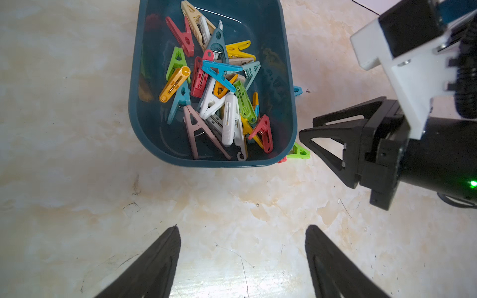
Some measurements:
> If I want the fingers aimed exactly at the dark teal storage box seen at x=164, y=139, how do I shift them without going forward (centimetres)?
left by 8.6 cm and up by 0.6 cm
> I'm trying to aim at the blue clothespin seen at x=222, y=67 — tell me the sideways and up/down shift. Use centimetres.
left by 2.0 cm and up by 7.4 cm
> How far would my fingertips travel in a straight line to get to the teal clothespin seen at x=250, y=67 (centimetres)?
21.3 cm
